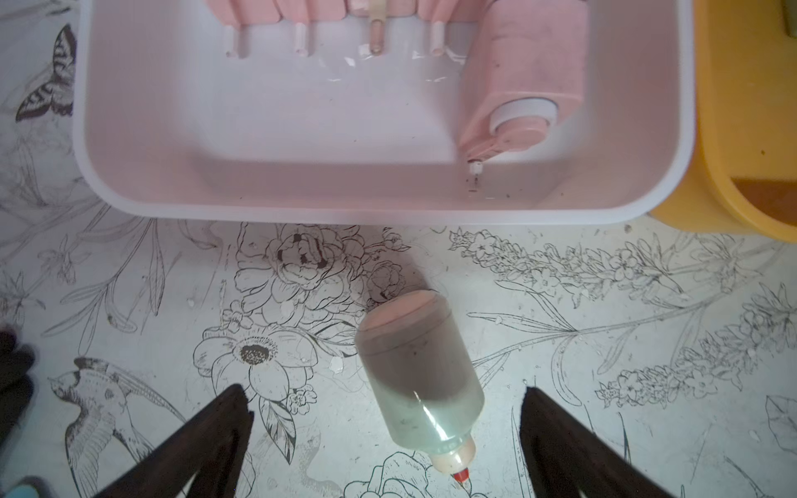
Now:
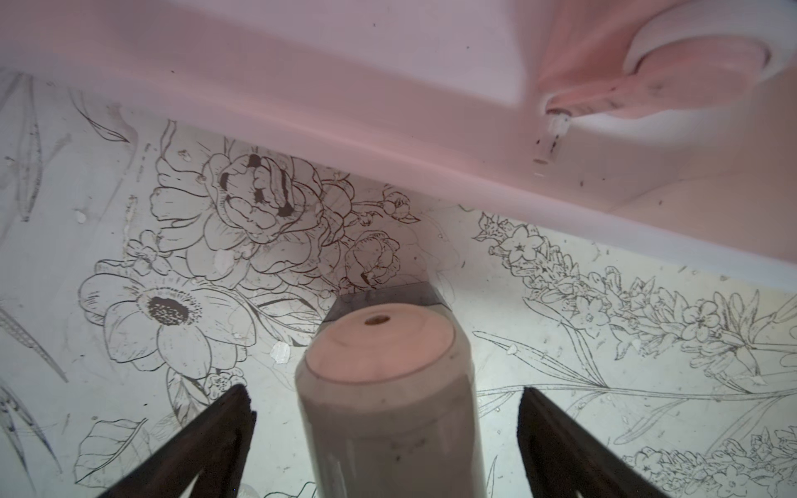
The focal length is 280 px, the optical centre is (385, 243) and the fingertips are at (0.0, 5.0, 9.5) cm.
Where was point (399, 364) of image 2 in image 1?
[406, 309]
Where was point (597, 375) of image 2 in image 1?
[566, 323]
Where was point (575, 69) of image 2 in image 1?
[474, 137]
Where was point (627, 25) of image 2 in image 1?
[484, 115]
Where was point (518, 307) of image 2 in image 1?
[493, 288]
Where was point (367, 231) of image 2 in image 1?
[378, 263]
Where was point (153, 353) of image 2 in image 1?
[248, 388]
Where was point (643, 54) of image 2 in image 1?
[496, 127]
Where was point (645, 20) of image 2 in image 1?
[489, 114]
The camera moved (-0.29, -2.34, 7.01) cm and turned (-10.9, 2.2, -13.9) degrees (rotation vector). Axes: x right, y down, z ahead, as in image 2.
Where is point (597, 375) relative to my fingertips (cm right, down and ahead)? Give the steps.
Same point in image 1: (566, 323)
Lens distortion: small
With the camera's turn undone = (566, 323) rotated by (10.9, -2.2, 13.9) degrees = (527, 304)
Disparity in y = 304 - 375 = -71 px
Pixels from centre = 304 - 243 = 61 px
Depth = (focal length * move down - pixels from centre * move ahead) / disparity = (280 * (-2.34) - 61 * 7.01) / (-71) = (-655.2 - 427.61) / (-71) = -1082.81 / (-71) = 15.3 cm
Right of the camera ~ 11.7 cm
Down from the camera ~ 6.8 cm
Offset = (right, down, depth) - fingertips = (11.7, 6.8, 15.3) - (0.0, 5.0, 9.5) = (11.7, 1.8, 5.8) cm
Would the fingertips close on that exact spot? no
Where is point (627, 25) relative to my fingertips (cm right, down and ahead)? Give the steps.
Same point in image 1: (484, 115)
Lens distortion: small
With the camera's turn undone = (484, 115) rotated by (10.9, -2.2, 13.9) degrees = (519, 77)
Disparity in x = 519 - 627 = -108 px
Pixels from centre = 519 - 385 = 134 px
Depth = (focal length * move right - pixels from centre * move ahead) / disparity = (280 * (-0.29) - 134 * 7.01) / (-108) = (-81.2 - 939.34) / (-108) = -1020.54 / (-108) = 9.4 cm
Right of the camera ~ 8.2 cm
Down from the camera ~ -6.9 cm
Offset = (right, down, depth) - fingertips = (8.2, -6.9, 9.4) - (0.0, 5.0, 9.5) = (8.2, -11.9, -0.1) cm
Would the fingertips close on that exact spot? no
